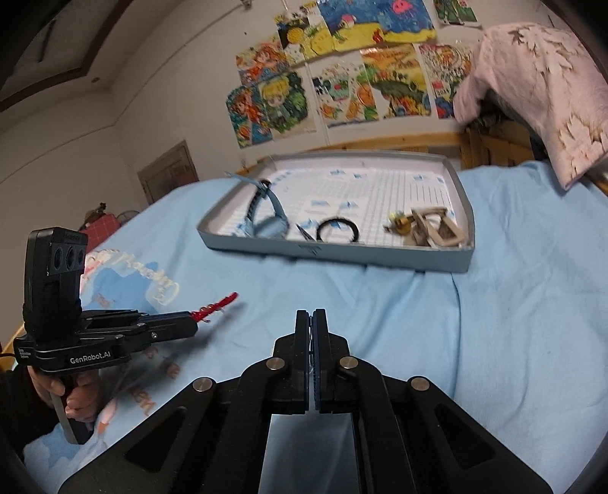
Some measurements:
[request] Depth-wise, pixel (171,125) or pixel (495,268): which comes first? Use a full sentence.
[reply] Between pixel (171,125) and pixel (495,268), the one more in the foreground is pixel (495,268).
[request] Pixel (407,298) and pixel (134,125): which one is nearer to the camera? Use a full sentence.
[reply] Comparing pixel (407,298) and pixel (134,125), the smaller distance from the camera belongs to pixel (407,298).
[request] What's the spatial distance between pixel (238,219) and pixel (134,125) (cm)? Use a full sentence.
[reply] Measured in 3D, the distance from pixel (238,219) to pixel (134,125) is 216.4 cm.
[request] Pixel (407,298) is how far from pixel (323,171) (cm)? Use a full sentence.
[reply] In the real scene, pixel (323,171) and pixel (407,298) are separated by 30.3 cm, point to point.
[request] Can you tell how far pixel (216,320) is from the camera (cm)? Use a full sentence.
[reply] Relative to the camera, pixel (216,320) sits at a depth of 21.4 cm.
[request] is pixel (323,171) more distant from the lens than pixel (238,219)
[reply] yes
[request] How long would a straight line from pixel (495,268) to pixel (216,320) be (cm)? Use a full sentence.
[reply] In the real scene, pixel (495,268) and pixel (216,320) are separated by 27.0 cm, point to point.
